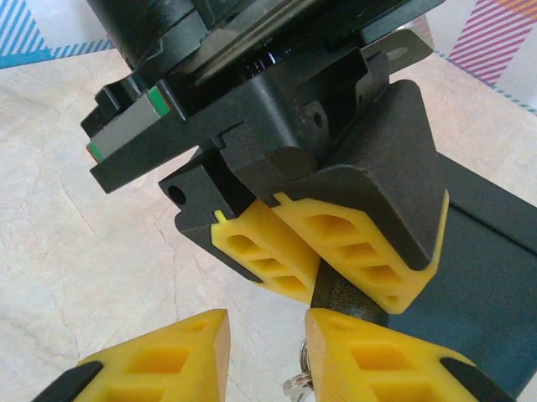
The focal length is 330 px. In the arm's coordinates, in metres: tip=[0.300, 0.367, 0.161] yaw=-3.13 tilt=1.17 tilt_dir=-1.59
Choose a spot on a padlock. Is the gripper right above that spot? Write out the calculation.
Padlock: at (342, 302)
Where the gripper would land: below the image
Error right in the image ≈ 0.020 m
Error up in the image ≈ 0.005 m
Image right, in the arm's axes = (cos(yaw), sin(yaw)) = (cos(-3.13), sin(-3.13)) = (-1.000, -0.012)
Image up, in the arm's axes = (-sin(yaw), cos(yaw)) = (0.012, -1.000)
Move = error right × image right + error up × image up = 0.020 × (-1.000, -0.012) + 0.005 × (0.012, -1.000) = (-0.020, -0.005) m
Target = tip + move = (0.300, 0.367) + (-0.020, -0.005) = (0.280, 0.362) m
Distance to move = √((-0.020)² + (-0.005)²) = 0.021 m
Lined up (within 0.02 m)? 0.021 ≥ 0.02, so no
